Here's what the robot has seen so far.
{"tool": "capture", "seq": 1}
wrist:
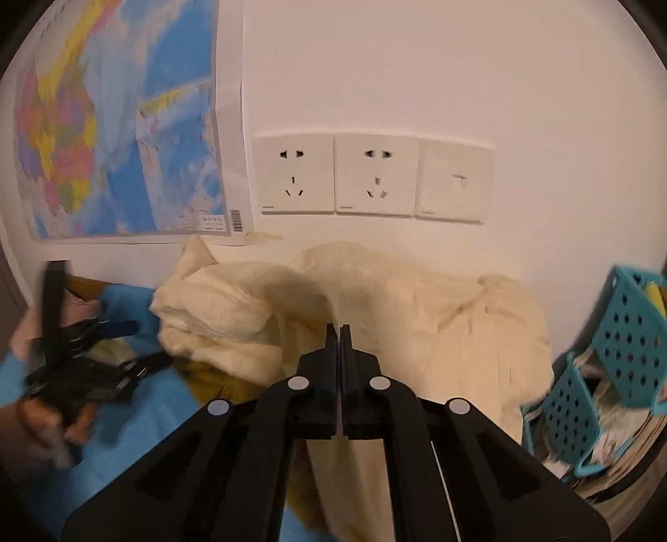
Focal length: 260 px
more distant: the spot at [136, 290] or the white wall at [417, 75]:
The spot at [136, 290].
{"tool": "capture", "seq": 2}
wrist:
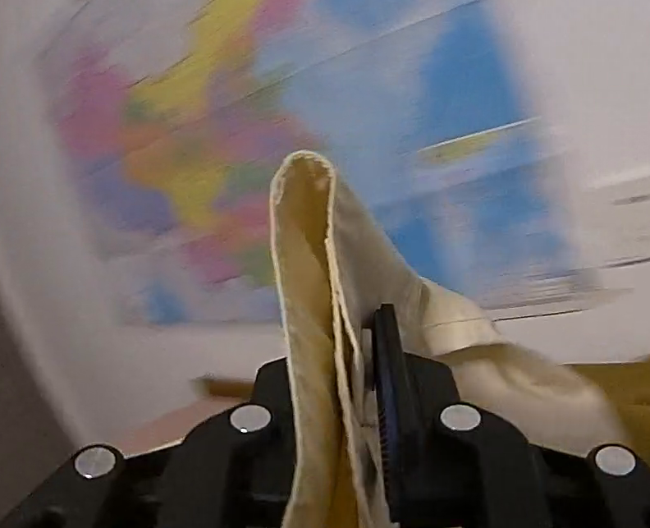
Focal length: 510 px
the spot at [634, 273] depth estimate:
472mm.
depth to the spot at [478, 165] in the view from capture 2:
516mm.
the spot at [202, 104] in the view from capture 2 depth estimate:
686mm.
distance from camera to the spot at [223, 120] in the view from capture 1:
238mm.
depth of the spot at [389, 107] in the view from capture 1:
221mm.
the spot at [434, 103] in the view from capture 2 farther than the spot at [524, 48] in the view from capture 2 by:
77mm.
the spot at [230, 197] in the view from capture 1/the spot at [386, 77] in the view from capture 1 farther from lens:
The spot at [230, 197] in the view from capture 1.
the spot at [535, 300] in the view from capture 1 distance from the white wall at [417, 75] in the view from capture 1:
399mm.
